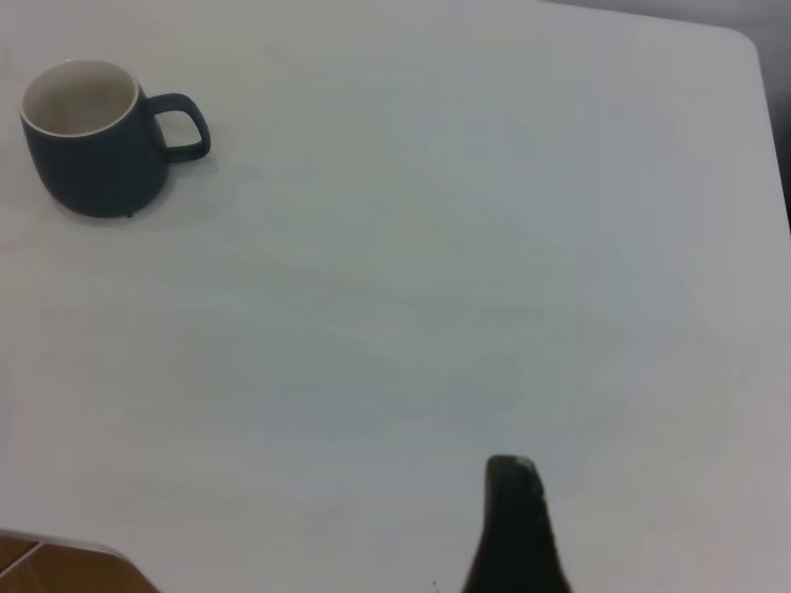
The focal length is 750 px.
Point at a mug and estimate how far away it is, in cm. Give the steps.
Location: (100, 153)
Edge pixels: (43, 183), (145, 95)
Apparent size = sqrt((145 - 43)^2 + (183 - 95)^2) = 135 px
True size: about 10.0 cm
Depth = focal length * true size / apparent size = 750 * 10.0 / 135 = 55.6 cm
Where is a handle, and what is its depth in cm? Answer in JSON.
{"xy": [174, 101], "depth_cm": 53.8}
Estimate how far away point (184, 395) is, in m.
0.493
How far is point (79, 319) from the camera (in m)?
0.520
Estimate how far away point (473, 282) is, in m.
0.547
